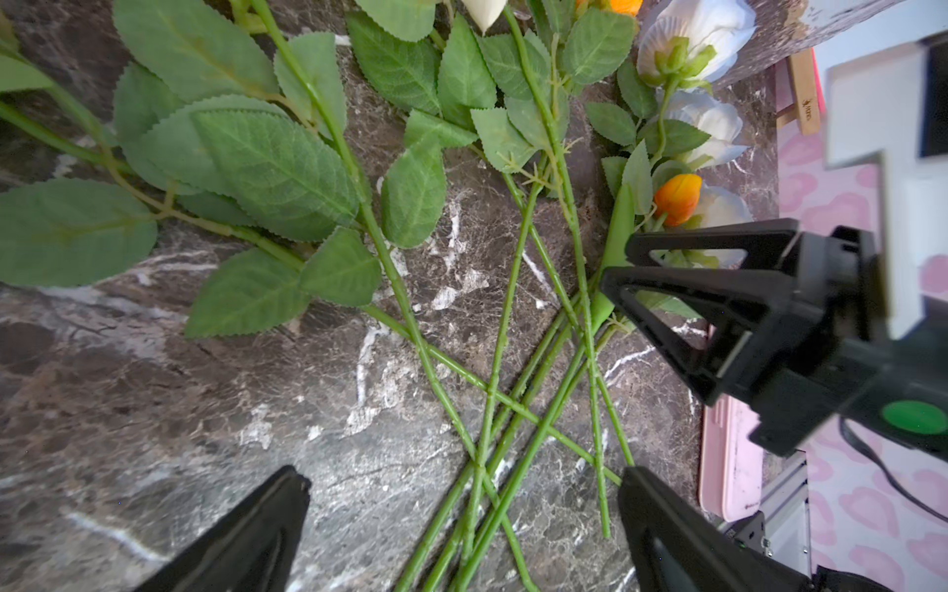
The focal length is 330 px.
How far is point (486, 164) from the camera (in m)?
0.220
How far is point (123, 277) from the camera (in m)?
0.128
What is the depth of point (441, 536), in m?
0.198
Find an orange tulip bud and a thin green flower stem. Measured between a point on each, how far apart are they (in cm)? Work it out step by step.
Orange tulip bud: pixel (676, 198), depth ≈ 27.7 cm
Thin green flower stem: pixel (70, 151), depth ≈ 12.0 cm
Difference in the image plane ≈ 32.3 cm
Depth difference = 27.7 − 12.0 = 15.7 cm
Straight-line distance = √(difference in the image plane² + depth difference²) = √(32.3² + 15.7²) = 35.9 cm
